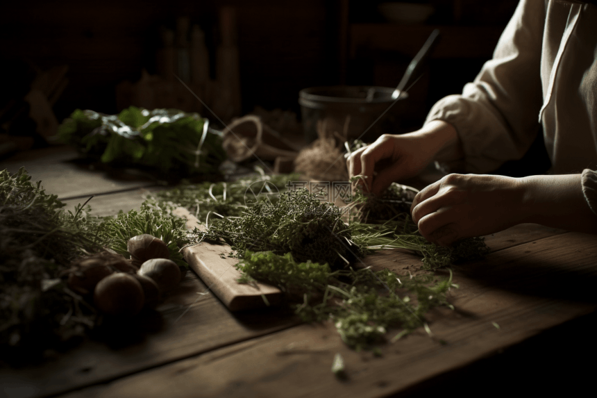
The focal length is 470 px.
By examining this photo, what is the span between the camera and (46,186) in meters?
1.46

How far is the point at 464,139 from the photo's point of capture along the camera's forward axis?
133 cm

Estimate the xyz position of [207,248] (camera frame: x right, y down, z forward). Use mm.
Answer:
(-179, 97, 912)

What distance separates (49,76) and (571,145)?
2056 millimetres

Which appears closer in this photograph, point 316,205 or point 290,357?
point 290,357

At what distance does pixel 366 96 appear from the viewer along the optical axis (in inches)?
76.4

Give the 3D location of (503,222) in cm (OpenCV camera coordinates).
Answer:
(38, 4, 87)

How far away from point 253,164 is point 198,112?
0.77m

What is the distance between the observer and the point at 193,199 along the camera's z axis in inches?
49.6

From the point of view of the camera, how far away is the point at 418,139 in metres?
1.19

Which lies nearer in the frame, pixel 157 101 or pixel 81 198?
pixel 81 198

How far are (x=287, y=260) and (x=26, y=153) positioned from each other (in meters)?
1.57

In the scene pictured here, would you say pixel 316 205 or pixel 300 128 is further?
pixel 300 128

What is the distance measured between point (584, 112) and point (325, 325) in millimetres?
922

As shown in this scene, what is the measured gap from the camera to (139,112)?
69.6 inches

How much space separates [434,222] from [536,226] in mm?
359

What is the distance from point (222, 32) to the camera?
8.04ft

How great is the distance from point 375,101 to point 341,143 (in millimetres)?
187

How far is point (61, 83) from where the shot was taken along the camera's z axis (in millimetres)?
2152

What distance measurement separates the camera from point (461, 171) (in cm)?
140

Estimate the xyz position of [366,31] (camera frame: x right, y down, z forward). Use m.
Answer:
(0.38, -0.94, 2.62)

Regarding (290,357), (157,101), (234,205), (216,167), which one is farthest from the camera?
(157,101)

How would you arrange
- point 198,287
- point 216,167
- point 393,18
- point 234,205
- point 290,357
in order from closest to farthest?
point 290,357, point 198,287, point 234,205, point 216,167, point 393,18
